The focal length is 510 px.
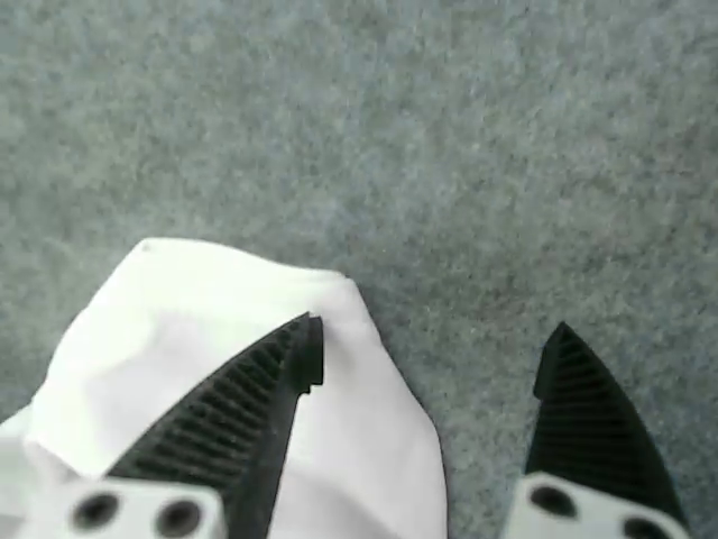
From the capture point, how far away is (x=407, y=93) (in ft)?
0.435

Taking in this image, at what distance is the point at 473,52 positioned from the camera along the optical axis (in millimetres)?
130

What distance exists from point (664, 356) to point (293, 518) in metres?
0.111

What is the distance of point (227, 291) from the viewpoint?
13.9 cm

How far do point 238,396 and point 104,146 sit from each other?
0.275ft

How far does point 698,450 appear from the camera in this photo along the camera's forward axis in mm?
141

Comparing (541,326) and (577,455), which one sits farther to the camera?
(541,326)

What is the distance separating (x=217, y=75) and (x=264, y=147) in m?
0.022

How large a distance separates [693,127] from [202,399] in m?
0.134

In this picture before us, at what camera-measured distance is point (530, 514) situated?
72 mm

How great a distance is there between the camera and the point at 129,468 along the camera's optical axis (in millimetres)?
82

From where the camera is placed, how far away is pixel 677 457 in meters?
0.141

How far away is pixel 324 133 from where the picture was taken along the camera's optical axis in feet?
0.443

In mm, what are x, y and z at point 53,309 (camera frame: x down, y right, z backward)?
(13, -86, -147)

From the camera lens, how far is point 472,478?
0.146 meters

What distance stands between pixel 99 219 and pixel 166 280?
25mm

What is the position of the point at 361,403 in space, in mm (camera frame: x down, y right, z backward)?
(39, 2, -140)

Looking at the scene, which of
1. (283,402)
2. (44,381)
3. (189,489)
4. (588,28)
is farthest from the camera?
(44,381)

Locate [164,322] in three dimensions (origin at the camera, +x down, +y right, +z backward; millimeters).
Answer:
(16, -51, -139)

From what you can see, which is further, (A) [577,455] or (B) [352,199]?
(B) [352,199]

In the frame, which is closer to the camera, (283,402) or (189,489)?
(189,489)

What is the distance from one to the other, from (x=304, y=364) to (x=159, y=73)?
85mm

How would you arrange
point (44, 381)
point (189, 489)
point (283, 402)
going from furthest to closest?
point (44, 381), point (283, 402), point (189, 489)
